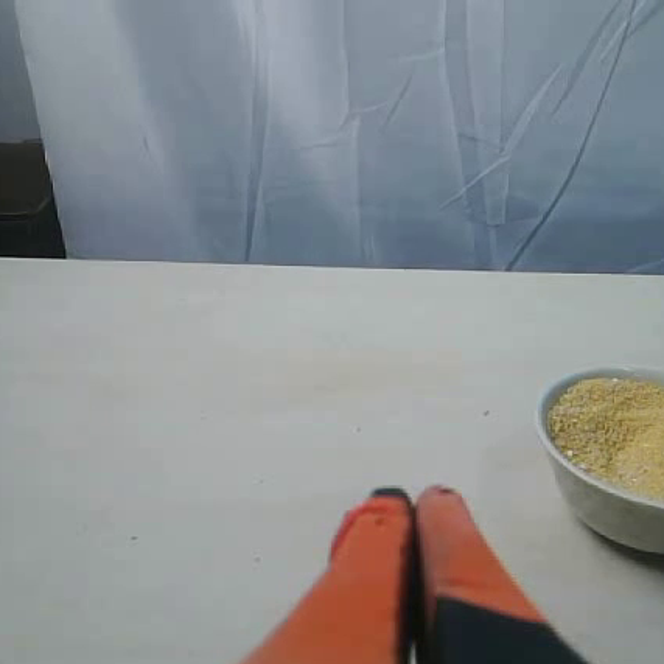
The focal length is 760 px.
The gripper's remaining advance to be level with the bowl seen at (x=646, y=513) is 0.206 m.
The side-to-side move that centers the gripper on the bowl seen at (x=646, y=513) is 0.109 m right.
